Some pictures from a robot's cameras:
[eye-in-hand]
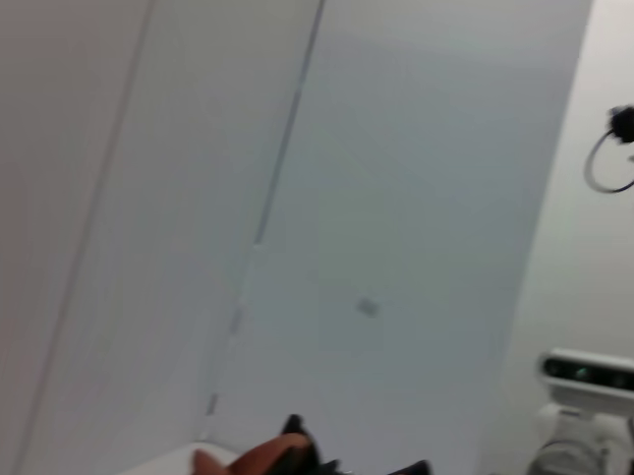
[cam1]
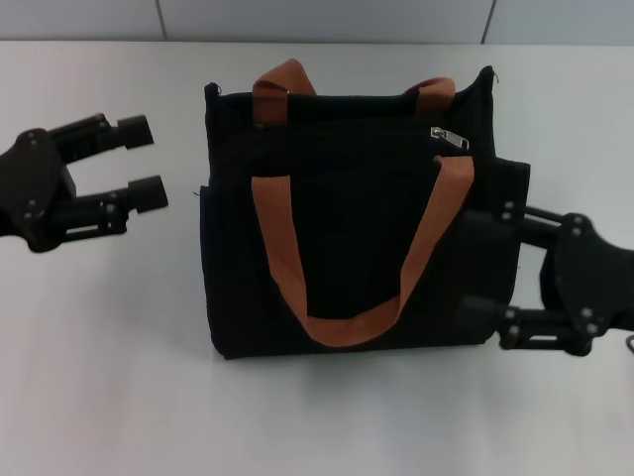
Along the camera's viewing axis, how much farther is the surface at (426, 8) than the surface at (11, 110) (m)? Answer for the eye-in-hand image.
0.463 m.

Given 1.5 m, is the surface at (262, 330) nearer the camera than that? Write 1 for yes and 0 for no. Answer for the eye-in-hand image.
1

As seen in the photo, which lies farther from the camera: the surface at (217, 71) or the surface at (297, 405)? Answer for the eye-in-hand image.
The surface at (297, 405).

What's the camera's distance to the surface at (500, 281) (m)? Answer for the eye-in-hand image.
0.917 m.

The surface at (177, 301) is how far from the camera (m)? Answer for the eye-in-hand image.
0.811 m.

